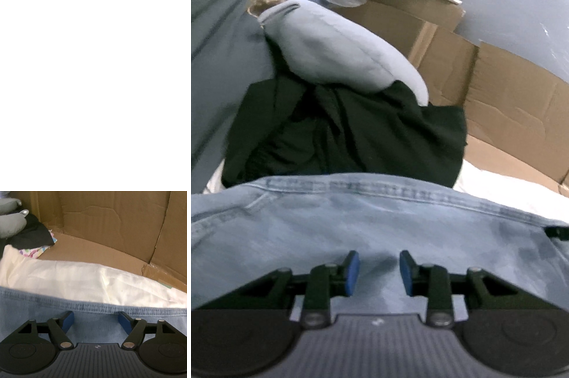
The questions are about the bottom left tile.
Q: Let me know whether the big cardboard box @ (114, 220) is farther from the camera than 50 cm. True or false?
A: false
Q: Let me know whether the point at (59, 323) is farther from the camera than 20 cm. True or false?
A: false
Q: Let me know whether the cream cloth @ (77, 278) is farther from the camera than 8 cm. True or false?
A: true
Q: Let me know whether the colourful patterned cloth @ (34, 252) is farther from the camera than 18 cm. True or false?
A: true
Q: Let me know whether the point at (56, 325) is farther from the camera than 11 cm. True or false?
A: false
